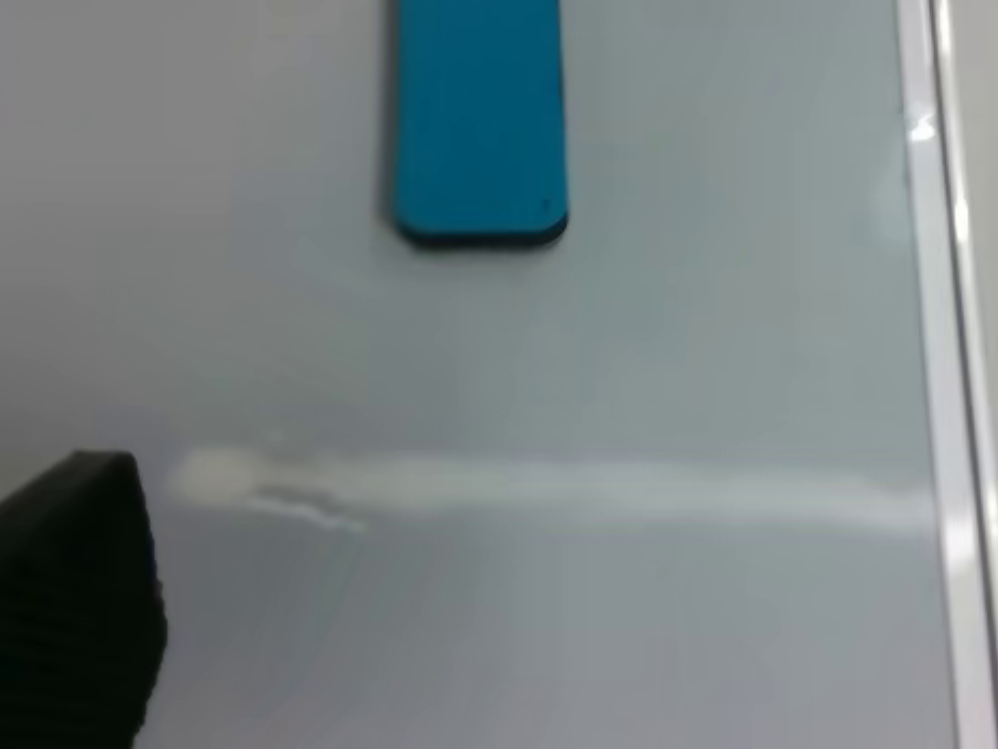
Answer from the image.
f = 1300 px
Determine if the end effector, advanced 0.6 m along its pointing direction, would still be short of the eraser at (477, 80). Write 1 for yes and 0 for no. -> 0
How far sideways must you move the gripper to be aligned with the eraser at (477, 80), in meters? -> 0.046 m to the left
